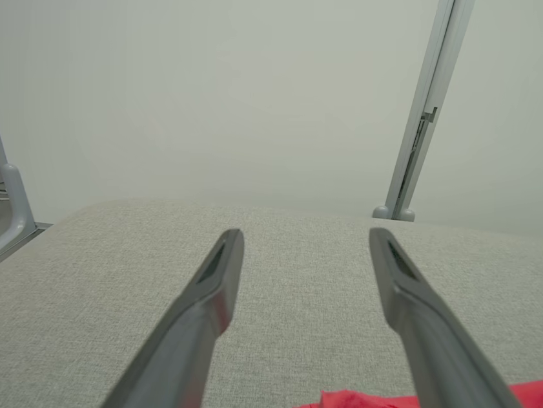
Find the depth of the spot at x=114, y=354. About 0.249 m.
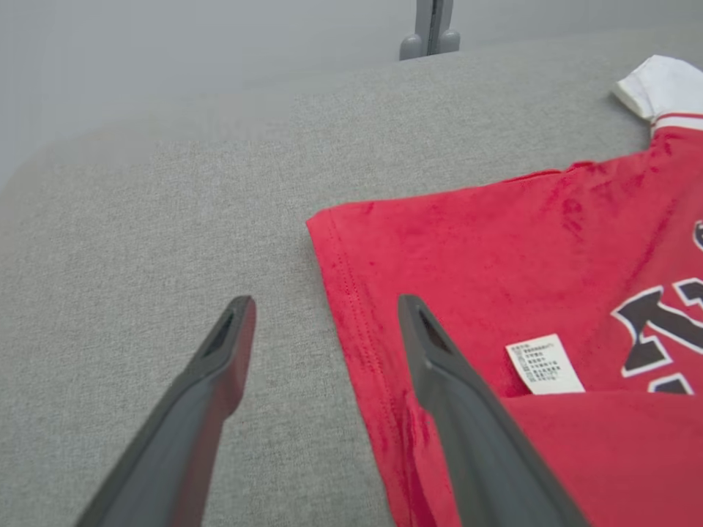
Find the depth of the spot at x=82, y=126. About 0.637 m.
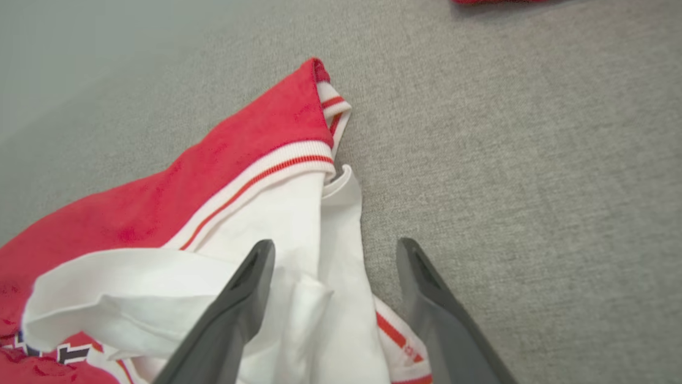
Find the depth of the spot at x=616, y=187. About 0.096 m.
